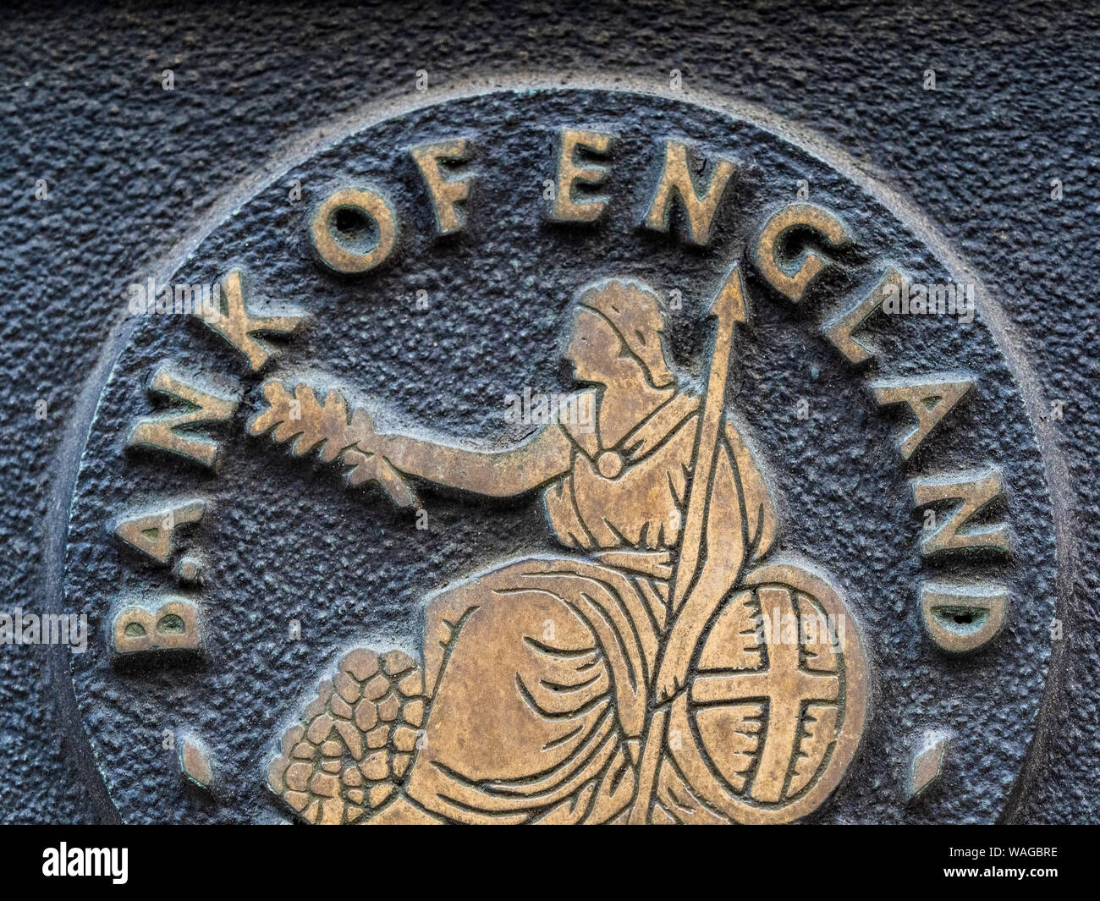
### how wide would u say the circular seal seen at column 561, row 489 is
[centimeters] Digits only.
19.6

